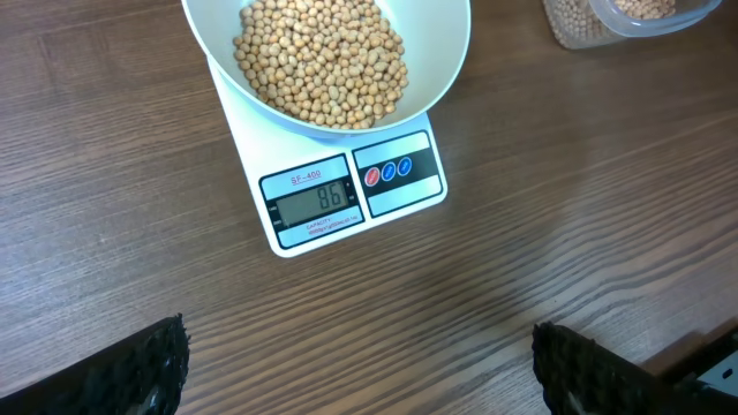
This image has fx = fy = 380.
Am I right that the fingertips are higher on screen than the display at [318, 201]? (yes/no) No
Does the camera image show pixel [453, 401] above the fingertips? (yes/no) No
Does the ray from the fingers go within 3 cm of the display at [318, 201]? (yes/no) No
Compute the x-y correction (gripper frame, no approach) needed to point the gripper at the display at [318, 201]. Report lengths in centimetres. left 4 and down 5
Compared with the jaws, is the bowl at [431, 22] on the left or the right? right
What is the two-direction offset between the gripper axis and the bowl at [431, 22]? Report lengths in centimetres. right 4 and up 7
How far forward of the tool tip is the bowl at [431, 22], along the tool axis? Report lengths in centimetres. 22
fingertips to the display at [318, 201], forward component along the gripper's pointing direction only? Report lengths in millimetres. 185
